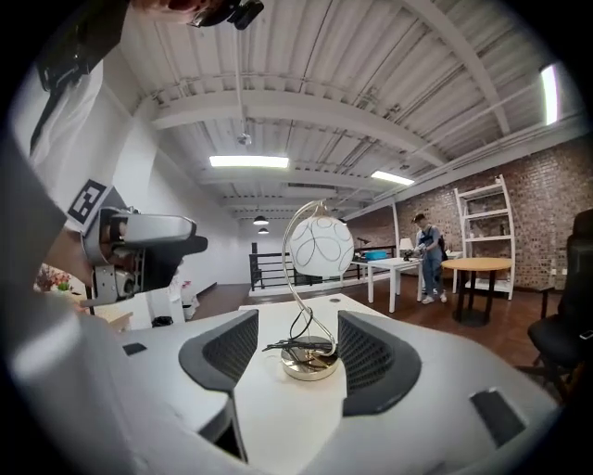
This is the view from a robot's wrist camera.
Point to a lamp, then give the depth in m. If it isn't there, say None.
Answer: (x=321, y=249), 0.22m
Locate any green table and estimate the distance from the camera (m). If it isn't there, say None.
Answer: None
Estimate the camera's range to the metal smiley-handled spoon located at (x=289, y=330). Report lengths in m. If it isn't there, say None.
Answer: None
